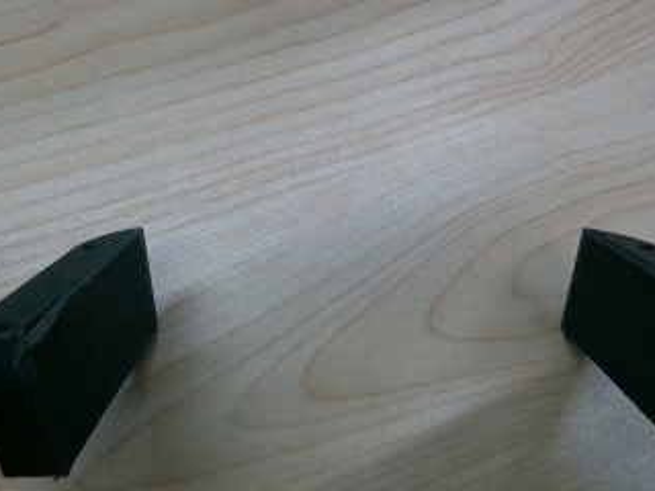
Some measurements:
Estimate the camera's range to the spot at pixel <369, 336>. [centimeters] Answer in a sentence.
Answer:
I'd say 9.2 cm.
Give the depth of the spot at pixel <306, 121> relative to the camera. [centimeters] Answer in a sentence.
Answer:
That's 11.6 cm.
Give me the direct distance from the spot at pixel <322, 367> to the spot at pixel <369, 193>. [centimeters] Answer in a sentence.
Answer:
I'd say 4.2 cm.
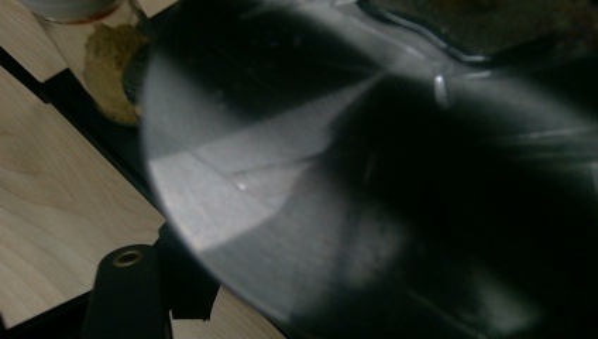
Estimate the camera's range to the spot at pixel <75, 239>. [centimeters] Answer in a sentence.
Answer:
I'd say 22.8 cm.
Give the depth of the spot at pixel <55, 198> relative to the camera. [centimeters] Answer in a sentence.
Answer:
That's 24.3 cm.
Give me the direct distance from the spot at pixel <54, 225> to the spot at pixel <23, 202>. [centimeters] Answer in a sentence.
Answer:
I'd say 3.4 cm.
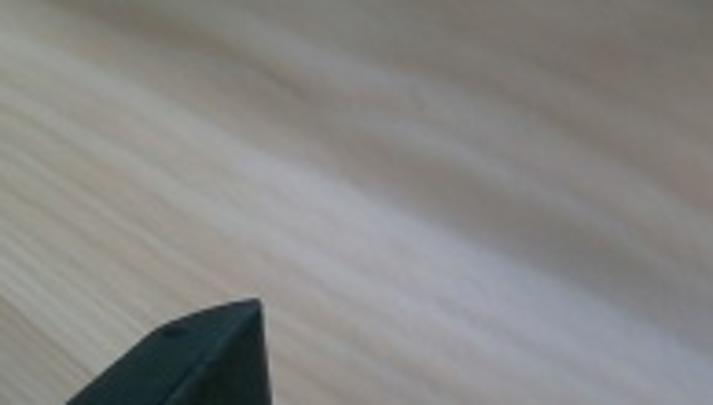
Estimate the camera's range to the spot at pixel <42, 266>. [centimeters] Answer in a sentence.
Answer:
I'd say 23.7 cm.
Give the depth of the spot at pixel <350, 185> relative to the camera. [centimeters] Answer in a sentence.
Answer:
That's 23.0 cm.
Give me the direct distance from the spot at pixel <350, 185> to the spot at pixel <42, 266>. [centimeters] Answer in a sentence.
Answer:
I'd say 8.6 cm.
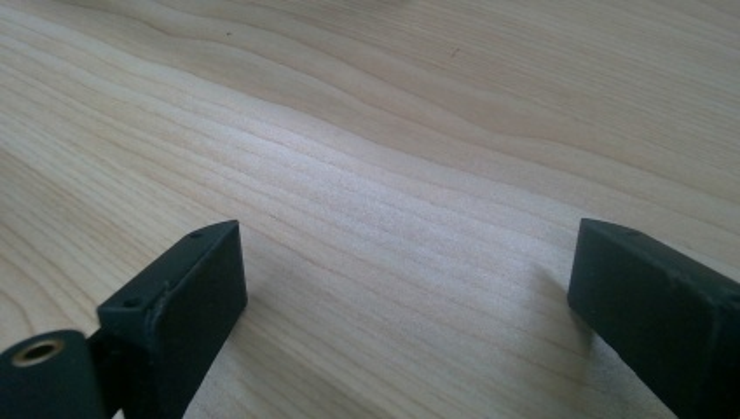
Estimate the camera's range to the spot at pixel <28, 283>. [centimeters] Answer in a sentence.
Answer:
I'd say 14.1 cm.
Give the depth of the spot at pixel <37, 53> relative to the camera. [centimeters] Answer in a sentence.
Answer:
That's 19.6 cm.
Give me the direct distance from the spot at pixel <37, 53> to the spot at pixel <480, 89>. [centimeters] Answer in a sentence.
Answer:
I'd say 22.7 cm.
